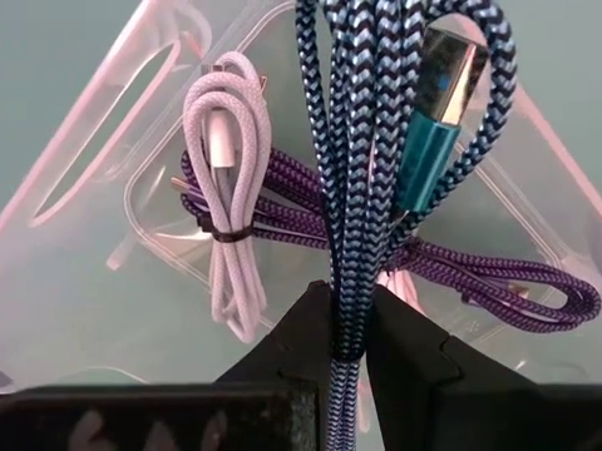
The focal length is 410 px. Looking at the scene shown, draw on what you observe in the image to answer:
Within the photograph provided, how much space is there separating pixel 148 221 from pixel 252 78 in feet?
0.277

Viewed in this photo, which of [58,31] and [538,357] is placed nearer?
[58,31]

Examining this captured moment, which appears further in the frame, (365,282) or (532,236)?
(532,236)

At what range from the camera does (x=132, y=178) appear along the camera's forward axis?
0.543 feet

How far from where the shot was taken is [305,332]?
7.5cm

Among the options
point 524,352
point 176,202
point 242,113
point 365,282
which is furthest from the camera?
point 524,352

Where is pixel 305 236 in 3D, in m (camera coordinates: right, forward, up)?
(0.002, 0.147, -0.004)

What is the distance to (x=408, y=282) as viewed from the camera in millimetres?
171

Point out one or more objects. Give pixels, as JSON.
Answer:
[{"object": "white coiled cable", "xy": [230, 188]}, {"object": "strands", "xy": [345, 295]}, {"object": "purple braided cable", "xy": [508, 269]}]

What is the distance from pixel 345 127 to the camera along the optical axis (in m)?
0.082

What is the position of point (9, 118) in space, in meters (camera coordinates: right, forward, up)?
(-0.110, 0.155, 0.040)

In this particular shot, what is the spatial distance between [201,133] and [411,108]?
7.1 centimetres

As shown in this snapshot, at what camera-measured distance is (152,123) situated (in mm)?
156

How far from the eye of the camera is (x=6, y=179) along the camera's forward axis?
0.166 metres

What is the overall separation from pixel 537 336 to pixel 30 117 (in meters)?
0.249

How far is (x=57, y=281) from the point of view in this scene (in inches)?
7.37

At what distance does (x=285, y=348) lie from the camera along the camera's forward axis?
0.224 feet

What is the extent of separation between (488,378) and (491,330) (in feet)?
0.532
